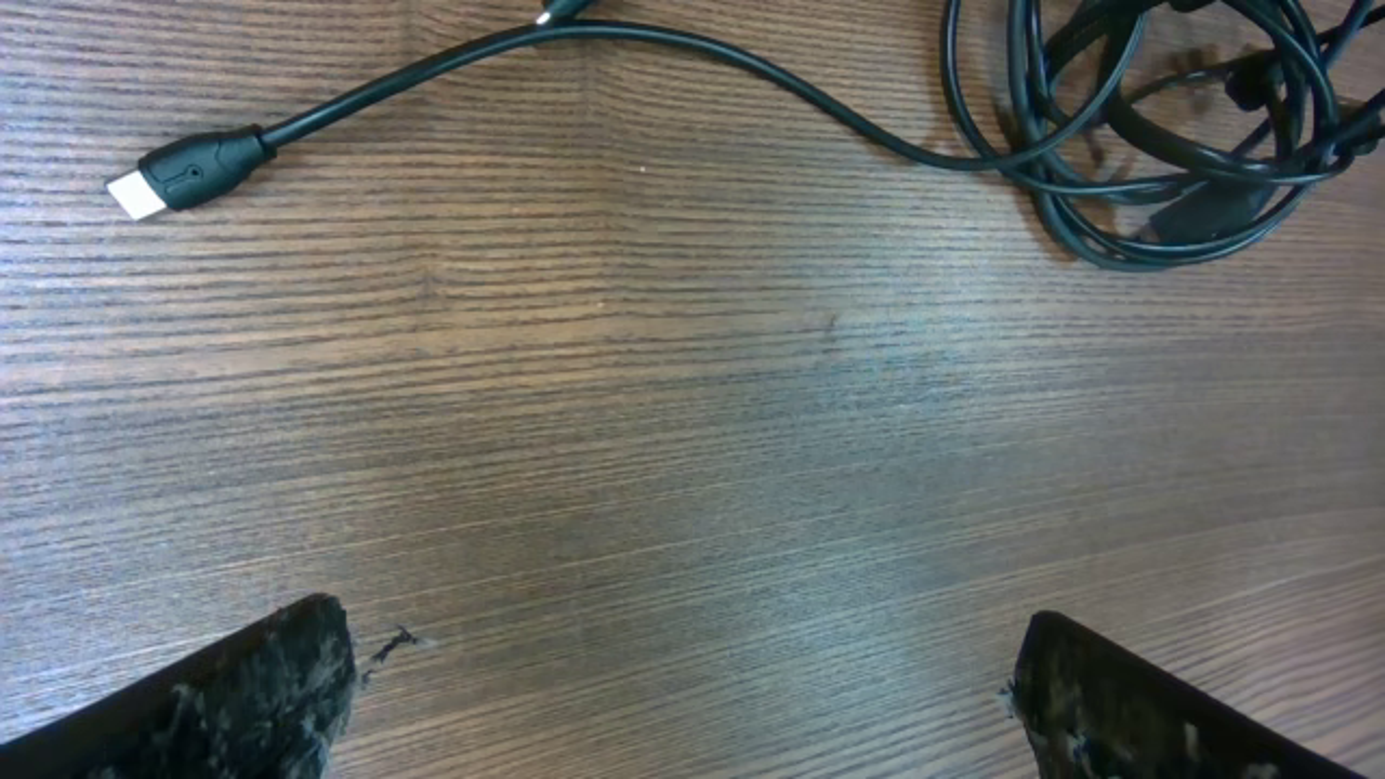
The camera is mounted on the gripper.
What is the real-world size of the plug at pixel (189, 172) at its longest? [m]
0.029 metres
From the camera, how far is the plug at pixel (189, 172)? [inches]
4.8 inches
